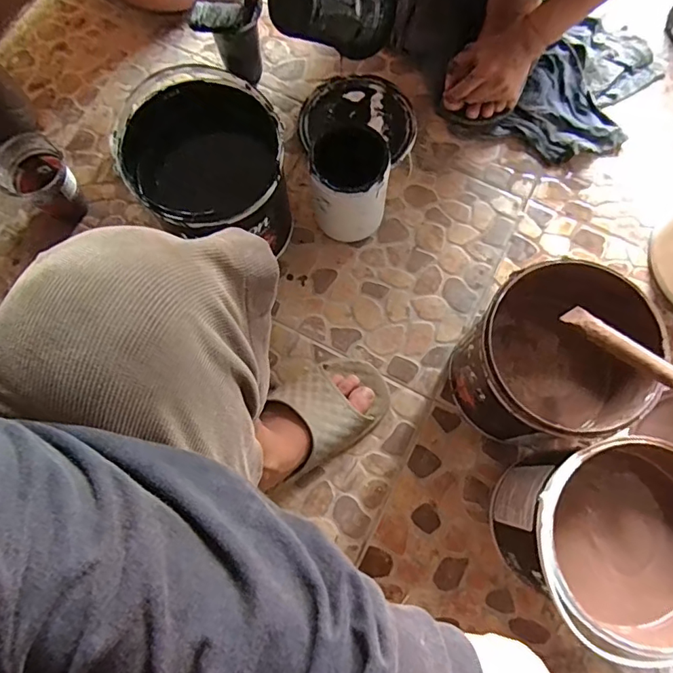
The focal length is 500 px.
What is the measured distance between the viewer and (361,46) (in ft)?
1.437

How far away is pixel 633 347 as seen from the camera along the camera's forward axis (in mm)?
446

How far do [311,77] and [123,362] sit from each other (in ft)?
2.584

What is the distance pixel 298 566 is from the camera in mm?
211

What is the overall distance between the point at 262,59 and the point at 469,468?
2.415 ft

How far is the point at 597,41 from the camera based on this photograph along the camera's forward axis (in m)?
0.839

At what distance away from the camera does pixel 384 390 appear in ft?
2.185

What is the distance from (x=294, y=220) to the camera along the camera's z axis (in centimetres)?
74.3

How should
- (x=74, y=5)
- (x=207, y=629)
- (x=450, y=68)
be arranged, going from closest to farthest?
(x=207, y=629) → (x=450, y=68) → (x=74, y=5)

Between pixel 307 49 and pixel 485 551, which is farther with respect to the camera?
pixel 307 49

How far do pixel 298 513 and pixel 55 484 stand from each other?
48.2cm

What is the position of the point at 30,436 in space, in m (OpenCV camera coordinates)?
(-0.119, 0.039, 0.195)

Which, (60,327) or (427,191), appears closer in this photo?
(60,327)

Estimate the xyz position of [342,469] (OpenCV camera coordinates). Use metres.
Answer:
(0.008, 0.170, 0.643)

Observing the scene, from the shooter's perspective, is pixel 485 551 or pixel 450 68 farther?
pixel 450 68

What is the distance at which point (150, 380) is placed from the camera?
0.707ft

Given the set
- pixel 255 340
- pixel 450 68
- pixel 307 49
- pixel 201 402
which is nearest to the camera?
pixel 201 402

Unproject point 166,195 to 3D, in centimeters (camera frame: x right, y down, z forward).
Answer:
(-21.1, -17.6, 62.4)

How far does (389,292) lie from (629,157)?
0.444 metres

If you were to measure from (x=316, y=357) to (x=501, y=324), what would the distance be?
0.795 feet

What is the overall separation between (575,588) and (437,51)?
793 mm

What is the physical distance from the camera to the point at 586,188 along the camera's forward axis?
761 millimetres

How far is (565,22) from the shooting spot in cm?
70.8
